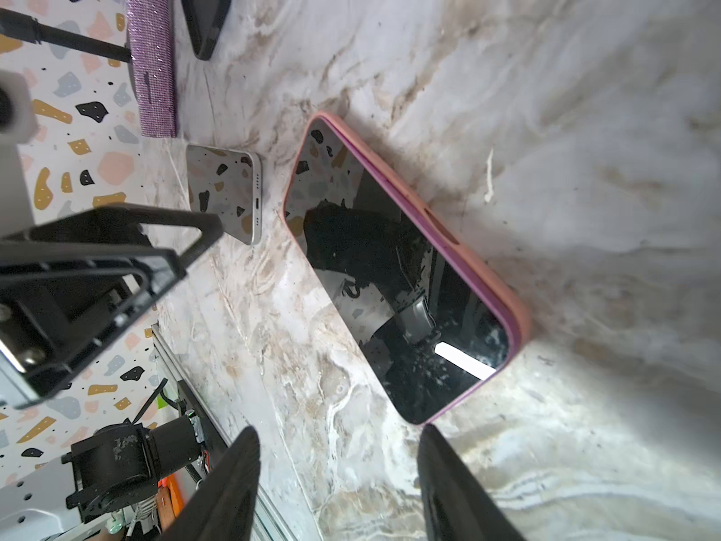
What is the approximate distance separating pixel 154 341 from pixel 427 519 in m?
0.740

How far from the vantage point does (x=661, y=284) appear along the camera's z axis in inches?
3.65

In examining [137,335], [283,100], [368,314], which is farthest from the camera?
[137,335]

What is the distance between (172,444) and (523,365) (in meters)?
0.466

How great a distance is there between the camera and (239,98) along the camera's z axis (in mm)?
243

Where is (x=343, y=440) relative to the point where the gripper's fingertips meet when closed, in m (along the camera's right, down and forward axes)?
(-0.005, 0.059, 0.114)

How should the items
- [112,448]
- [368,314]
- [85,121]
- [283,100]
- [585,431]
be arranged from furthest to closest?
1. [85,121]
2. [112,448]
3. [283,100]
4. [368,314]
5. [585,431]

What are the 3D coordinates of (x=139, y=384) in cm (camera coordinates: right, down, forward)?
(-50.1, 24.2, 65.4)

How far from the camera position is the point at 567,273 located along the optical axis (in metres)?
0.108

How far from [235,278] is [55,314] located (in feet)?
0.554

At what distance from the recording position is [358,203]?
0.148 metres

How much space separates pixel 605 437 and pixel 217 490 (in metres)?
0.120

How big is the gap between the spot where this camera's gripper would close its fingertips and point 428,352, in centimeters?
5.3

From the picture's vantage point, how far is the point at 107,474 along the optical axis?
335mm

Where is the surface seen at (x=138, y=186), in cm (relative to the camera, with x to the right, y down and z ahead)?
(-44.4, -15.6, 57.5)

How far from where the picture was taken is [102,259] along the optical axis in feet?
0.410

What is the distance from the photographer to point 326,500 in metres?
0.234

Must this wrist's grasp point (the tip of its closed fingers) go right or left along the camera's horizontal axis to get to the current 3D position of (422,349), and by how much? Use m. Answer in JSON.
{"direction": "right", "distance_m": 0.033}

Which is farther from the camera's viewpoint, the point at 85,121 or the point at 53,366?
the point at 85,121

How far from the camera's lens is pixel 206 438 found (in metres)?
0.411

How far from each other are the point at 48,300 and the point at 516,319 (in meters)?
0.192

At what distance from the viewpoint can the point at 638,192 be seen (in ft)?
0.306

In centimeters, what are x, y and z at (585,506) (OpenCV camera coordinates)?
(7.9, 7.8, 11.4)

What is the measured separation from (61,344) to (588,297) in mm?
212

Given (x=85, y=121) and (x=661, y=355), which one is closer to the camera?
(x=661, y=355)

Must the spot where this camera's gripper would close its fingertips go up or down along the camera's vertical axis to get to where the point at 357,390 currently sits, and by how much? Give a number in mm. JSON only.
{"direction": "down", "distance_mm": 20}

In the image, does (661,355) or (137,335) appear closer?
(661,355)
